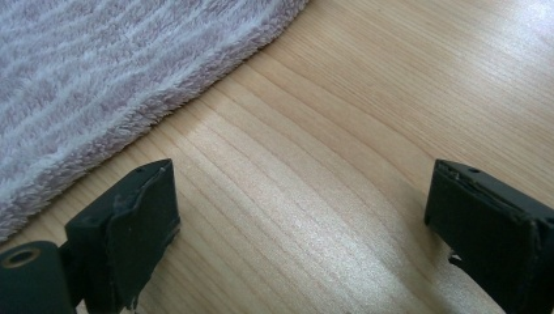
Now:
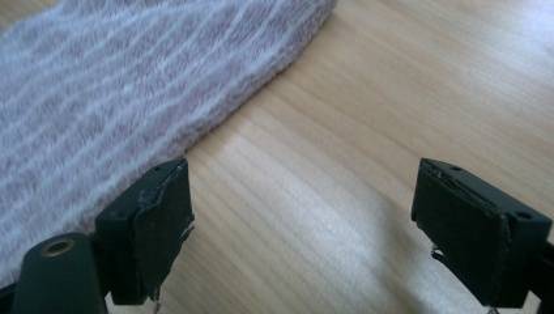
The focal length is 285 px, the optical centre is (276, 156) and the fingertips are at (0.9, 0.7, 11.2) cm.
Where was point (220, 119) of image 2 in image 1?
[193, 93]
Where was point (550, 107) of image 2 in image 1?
[546, 94]
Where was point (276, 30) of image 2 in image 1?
[259, 1]
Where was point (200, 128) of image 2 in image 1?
[169, 100]
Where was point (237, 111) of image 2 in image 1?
[213, 86]
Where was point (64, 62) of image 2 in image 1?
[16, 24]
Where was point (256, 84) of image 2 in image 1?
[235, 58]
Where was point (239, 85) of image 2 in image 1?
[216, 56]
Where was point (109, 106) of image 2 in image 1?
[63, 73]
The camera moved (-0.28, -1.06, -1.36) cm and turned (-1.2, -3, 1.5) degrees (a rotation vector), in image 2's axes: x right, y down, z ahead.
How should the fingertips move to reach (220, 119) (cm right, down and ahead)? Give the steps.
Match in image 1: (193, 93)
Lens distortion: small
With the camera's turn undone = (193, 93) rotated by (1.2, 3, -1.5) degrees = (207, 90)
Disparity in y = 90 - 119 = -29 px
Pixels from centre = 90 - 156 = -66 px
Depth = (focal length * move down - pixels from centre * move ahead) / disparity = (285 * (-1.06) - (-66) * (-1.36)) / (-29) = (-302.1 - 89.76) / (-29) = -391.86 / (-29) = 13.5 cm
Right of the camera = (x - centre x) * depth / focal length = (220 - 276) * 13.5 / 285 = -2.7 cm
Down from the camera = (y - centre y) * depth / focal length = (119 - 156) * 13.5 / 285 = -1.8 cm
Offset = (right, down, depth) - fingertips = (-2.7, -1.8, 13.5) - (0.9, 0.7, 11.2) = (-3.6, -2.5, 2.3) cm
Between the fingers? no
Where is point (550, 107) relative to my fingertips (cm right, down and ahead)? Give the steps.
Match in image 1: (546, 94)
Lens distortion: small
With the camera's turn undone = (546, 94) rotated by (1.2, 3, -1.5) degrees = (575, 77)
Disparity in y = 77 - 107 = -30 px
Pixels from centre = 77 - 156 = -79 px
Depth = (focal length * move down - pixels from centre * move ahead) / disparity = (285 * (-1.06) - (-79) * (-1.36)) / (-30) = (-302.1 - 107.44) / (-30) = -409.54 / (-30) = 13.7 cm
Right of the camera = (x - centre x) * depth / focal length = (550 - 276) * 13.7 / 285 = 13.2 cm
Down from the camera = (y - centre y) * depth / focal length = (107 - 156) * 13.7 / 285 = -2.4 cm
Offset = (right, down, depth) - fingertips = (13.2, -2.4, 13.7) - (0.9, 0.7, 11.2) = (12.3, -3.1, 2.5) cm
Between the fingers? no
